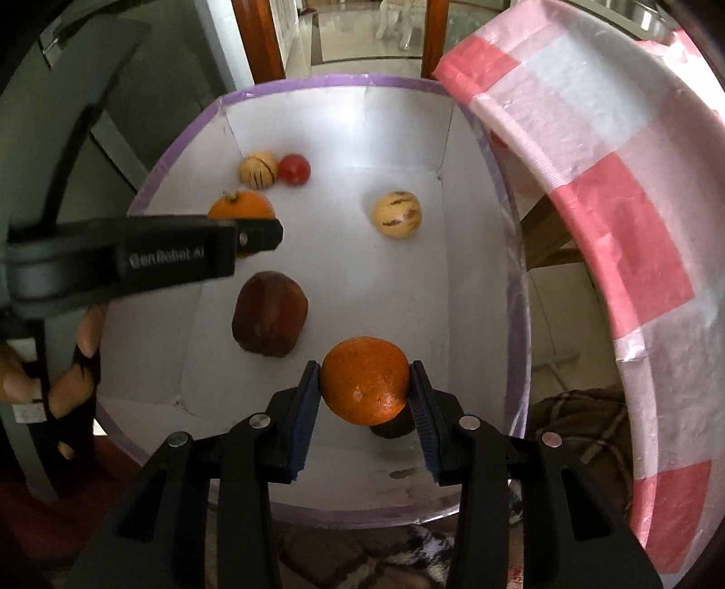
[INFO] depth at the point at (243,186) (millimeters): 297
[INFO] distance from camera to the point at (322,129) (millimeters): 259
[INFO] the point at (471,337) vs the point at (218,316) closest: point at (471,337)
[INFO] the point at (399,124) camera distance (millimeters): 245
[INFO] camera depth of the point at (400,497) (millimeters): 104
